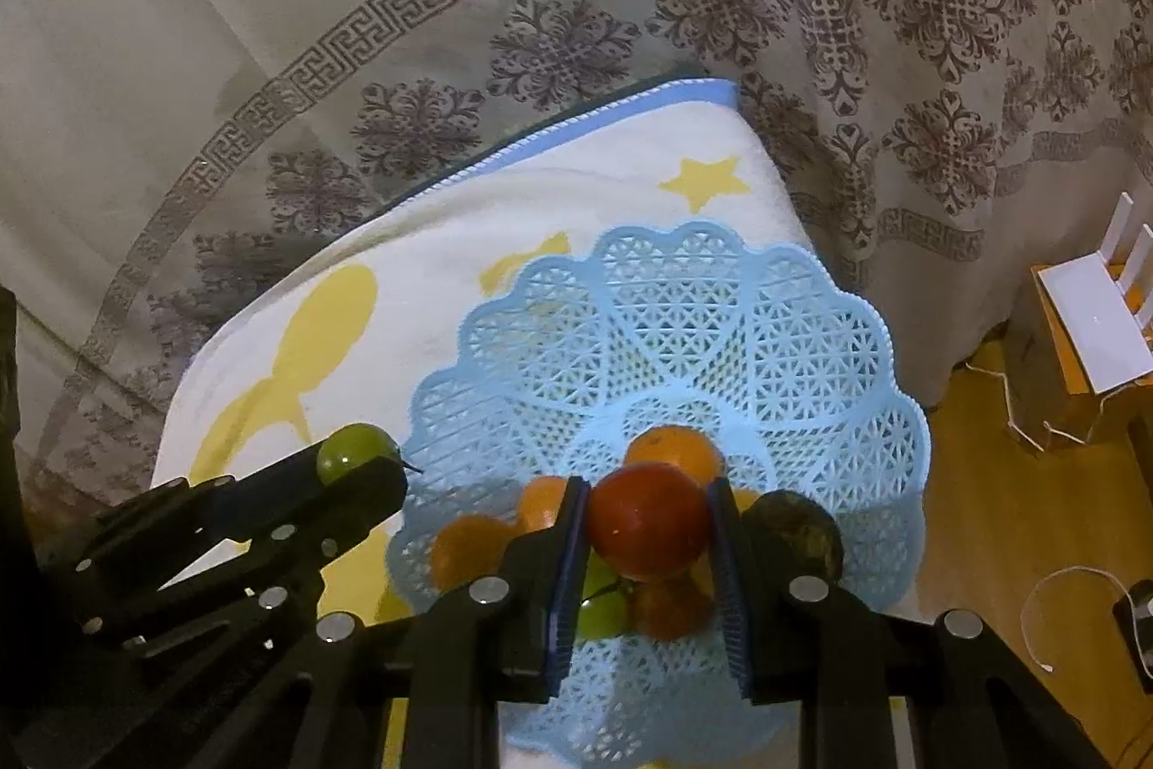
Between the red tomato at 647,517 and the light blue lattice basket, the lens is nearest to the red tomato.
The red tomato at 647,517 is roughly 2.7 cm across.
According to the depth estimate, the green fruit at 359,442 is 14.3 cm from the camera.
